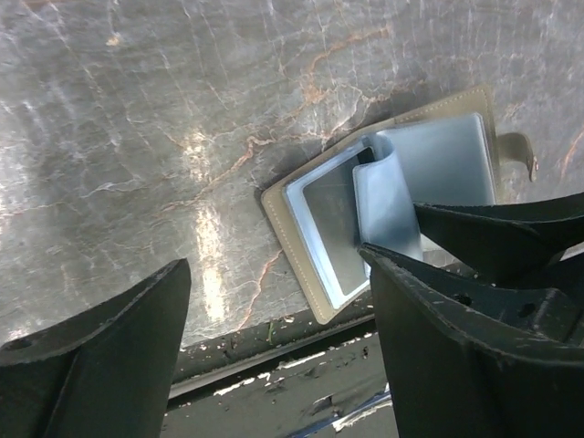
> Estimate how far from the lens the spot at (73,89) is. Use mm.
Approx. 168 millimeters
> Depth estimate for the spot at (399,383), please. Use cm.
Approx. 11.5 centimeters
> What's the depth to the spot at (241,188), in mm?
Approx. 218 millimeters
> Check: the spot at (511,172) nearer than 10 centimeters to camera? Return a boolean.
False
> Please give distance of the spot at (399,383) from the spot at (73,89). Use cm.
Approx. 17.1 centimeters
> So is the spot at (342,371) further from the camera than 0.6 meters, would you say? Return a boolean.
False
